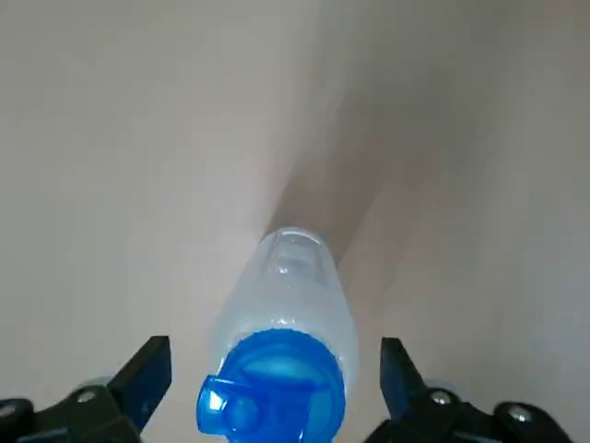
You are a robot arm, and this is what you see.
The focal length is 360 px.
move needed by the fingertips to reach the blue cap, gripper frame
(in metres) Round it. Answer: The three-part move needed to put the fingertips on the blue cap is 0.00 metres right, 0.02 metres down and 0.00 metres back.
